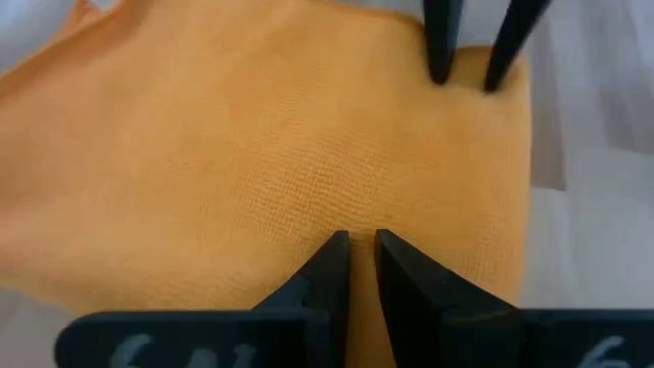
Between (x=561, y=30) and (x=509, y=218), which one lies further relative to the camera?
(x=561, y=30)

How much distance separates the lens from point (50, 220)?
4.68 inches

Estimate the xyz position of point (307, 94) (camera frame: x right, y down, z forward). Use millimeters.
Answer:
(-10, -41, 147)

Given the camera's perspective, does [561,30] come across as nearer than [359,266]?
No

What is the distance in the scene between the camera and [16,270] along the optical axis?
0.110 meters

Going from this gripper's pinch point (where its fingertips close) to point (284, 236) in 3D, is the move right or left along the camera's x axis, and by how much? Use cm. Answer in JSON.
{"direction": "left", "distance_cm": 2.6}

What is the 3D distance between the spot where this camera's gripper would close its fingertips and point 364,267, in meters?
0.010

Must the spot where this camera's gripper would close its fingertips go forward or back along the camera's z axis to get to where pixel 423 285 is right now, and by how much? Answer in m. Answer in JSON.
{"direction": "back", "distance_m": 0.042}

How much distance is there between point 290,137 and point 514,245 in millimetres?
94

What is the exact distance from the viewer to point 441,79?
152mm

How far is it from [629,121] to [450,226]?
10.7 centimetres

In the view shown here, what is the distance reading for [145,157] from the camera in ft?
0.433

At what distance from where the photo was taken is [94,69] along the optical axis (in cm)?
15.1

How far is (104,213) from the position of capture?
0.396 ft

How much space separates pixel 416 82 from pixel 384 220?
2.79 inches

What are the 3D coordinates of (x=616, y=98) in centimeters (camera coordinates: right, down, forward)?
(13.6, -4.2, 15.5)

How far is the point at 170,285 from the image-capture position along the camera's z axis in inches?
4.32

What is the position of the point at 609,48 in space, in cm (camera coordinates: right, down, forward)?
(14.5, -7.2, 16.9)

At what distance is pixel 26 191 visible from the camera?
124 mm

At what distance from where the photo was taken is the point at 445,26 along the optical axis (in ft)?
0.468

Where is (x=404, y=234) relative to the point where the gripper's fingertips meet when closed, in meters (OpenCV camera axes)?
(0.017, -0.002, 0.010)

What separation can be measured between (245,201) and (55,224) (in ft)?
0.223

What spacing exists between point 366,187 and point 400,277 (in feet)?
0.176

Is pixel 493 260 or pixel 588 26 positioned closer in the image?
pixel 493 260

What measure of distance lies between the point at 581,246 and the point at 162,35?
0.204 m
